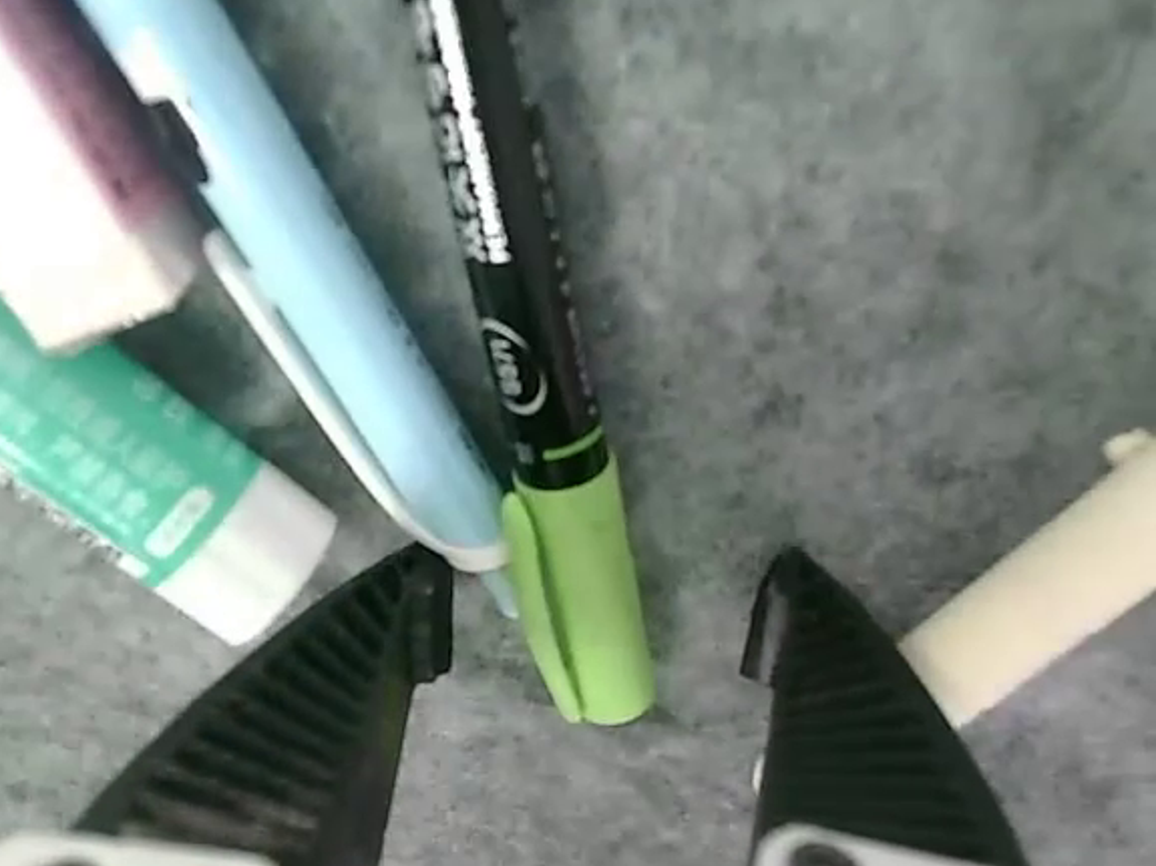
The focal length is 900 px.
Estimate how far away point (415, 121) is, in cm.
9.5
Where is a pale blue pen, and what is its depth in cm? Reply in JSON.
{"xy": [308, 290], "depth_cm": 9.5}
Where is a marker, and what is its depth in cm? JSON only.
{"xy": [563, 511], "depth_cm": 10.6}
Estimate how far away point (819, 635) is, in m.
0.11
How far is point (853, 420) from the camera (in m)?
0.11
